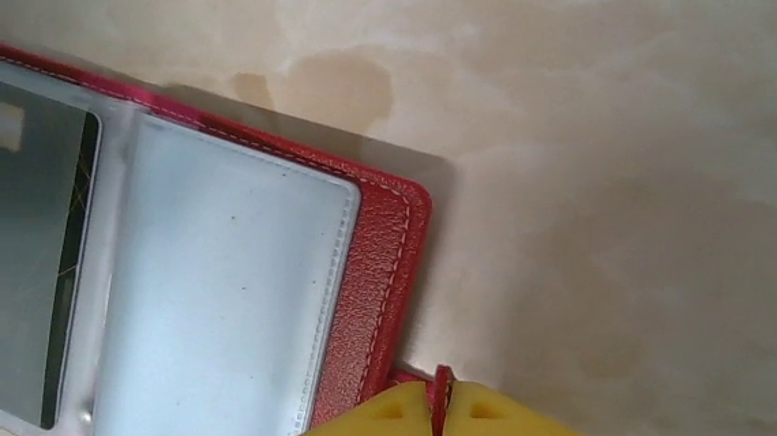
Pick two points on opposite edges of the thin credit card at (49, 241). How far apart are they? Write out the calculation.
Actual size ≈ 8.5 cm
Opposite edges: (49, 100), (49, 427)
Size in the image = 427 - 100 = 327 px
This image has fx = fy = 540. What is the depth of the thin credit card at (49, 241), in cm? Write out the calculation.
Depth = focal length × actual size / size in the image = 540 × 8.5 / 327 = 14.0 cm
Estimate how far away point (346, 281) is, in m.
0.110
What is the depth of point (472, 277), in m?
0.110
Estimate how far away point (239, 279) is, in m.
0.116
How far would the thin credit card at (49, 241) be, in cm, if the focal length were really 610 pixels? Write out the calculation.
Depth = focal length × actual size / size in the image = 610 × 8.5 / 327 = 15.9 cm
